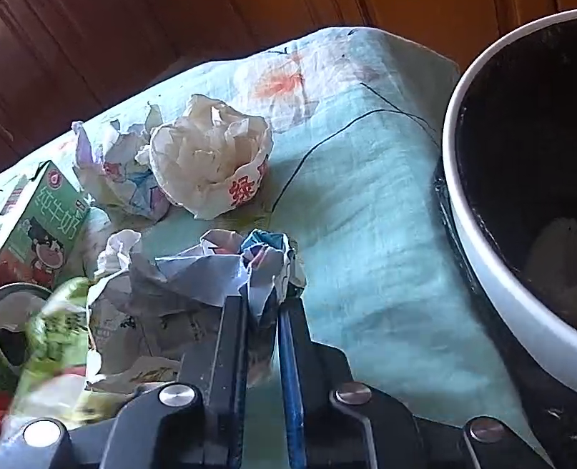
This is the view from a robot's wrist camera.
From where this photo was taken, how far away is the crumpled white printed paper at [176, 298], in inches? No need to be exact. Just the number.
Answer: 5
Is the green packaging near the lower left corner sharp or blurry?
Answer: Blurry
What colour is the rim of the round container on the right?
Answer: The rim is white.
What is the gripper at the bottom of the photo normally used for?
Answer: Grasping and picking up objects
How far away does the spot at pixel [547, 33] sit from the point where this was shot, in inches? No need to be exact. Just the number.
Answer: 7
